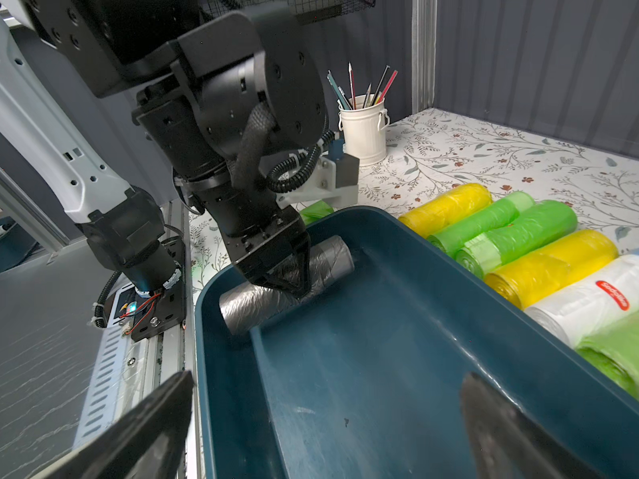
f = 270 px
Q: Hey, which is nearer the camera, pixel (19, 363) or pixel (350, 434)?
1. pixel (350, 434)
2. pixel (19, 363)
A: 1.
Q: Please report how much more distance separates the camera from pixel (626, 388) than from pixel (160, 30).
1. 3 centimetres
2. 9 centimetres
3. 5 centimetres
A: 1.
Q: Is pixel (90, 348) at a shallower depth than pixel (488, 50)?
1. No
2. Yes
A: 2.
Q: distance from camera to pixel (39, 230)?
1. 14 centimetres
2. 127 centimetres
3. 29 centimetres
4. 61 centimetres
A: 4.
